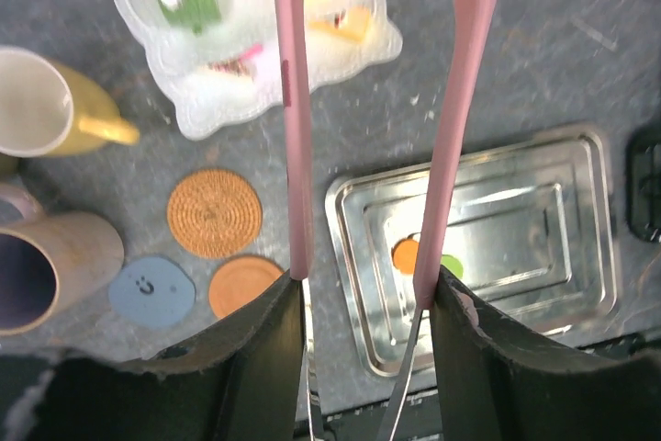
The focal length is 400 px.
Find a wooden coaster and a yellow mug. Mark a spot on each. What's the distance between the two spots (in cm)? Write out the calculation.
Wooden coaster: pixel (214, 207), depth ≈ 43.1 cm
Yellow mug: pixel (47, 110), depth ≈ 36.8 cm
Gap in the image plane ≈ 15.8 cm
Depth gap = 43.1 - 36.8 = 6.3 cm
Total distance = sqrt(gap in the image plane^2 + depth gap^2) = sqrt(15.8^2 + 6.3^2) = 17.0 cm
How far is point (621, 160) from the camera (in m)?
0.494
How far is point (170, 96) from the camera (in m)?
0.394
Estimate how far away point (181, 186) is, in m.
0.424
